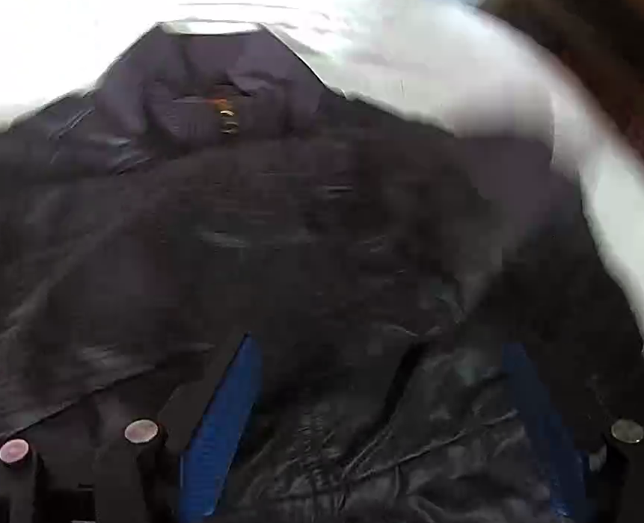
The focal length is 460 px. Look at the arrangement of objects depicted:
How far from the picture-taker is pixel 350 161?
303mm

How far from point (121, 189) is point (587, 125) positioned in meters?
0.606

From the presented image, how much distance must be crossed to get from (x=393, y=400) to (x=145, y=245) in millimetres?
152

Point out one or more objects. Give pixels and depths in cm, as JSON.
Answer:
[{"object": "dark shiny jacket", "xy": [203, 246], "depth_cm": 24.5}]

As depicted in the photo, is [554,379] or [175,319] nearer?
[554,379]

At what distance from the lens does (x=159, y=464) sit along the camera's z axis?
0.236 feet

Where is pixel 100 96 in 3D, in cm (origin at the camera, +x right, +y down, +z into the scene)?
(-15.5, -10.8, 27.4)

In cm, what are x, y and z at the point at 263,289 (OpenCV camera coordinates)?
(-3.1, 1.5, 24.0)

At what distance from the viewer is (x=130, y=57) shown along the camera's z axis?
304mm

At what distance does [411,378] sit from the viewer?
0.234 m

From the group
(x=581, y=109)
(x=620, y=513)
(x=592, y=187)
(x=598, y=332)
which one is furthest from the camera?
(x=581, y=109)

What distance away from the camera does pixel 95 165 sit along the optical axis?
0.251m

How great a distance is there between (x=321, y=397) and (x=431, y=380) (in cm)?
6.1

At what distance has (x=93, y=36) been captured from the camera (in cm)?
36.0

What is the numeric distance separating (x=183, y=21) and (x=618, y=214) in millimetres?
517

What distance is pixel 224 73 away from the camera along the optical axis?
0.324 m

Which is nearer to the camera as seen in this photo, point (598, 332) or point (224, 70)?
point (598, 332)

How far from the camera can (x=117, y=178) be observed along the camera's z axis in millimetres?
249
